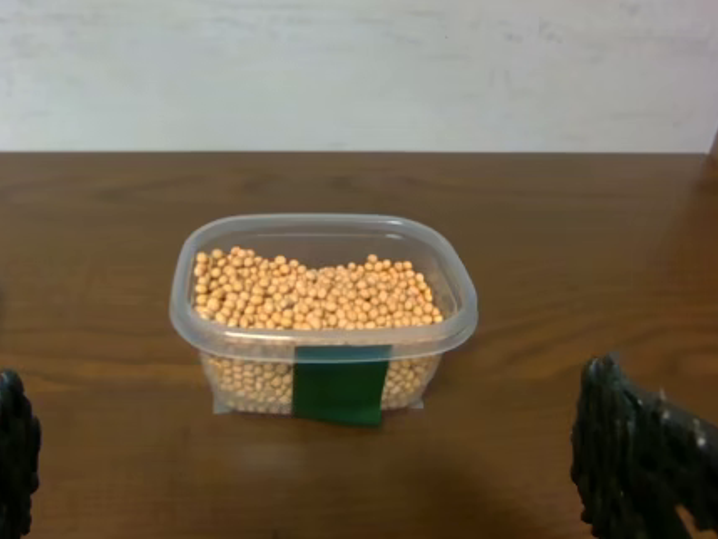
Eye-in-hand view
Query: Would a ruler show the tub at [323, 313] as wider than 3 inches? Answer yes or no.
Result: yes
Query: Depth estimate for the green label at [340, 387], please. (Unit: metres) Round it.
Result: 0.27 metres
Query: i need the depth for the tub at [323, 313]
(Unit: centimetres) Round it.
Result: 29 centimetres
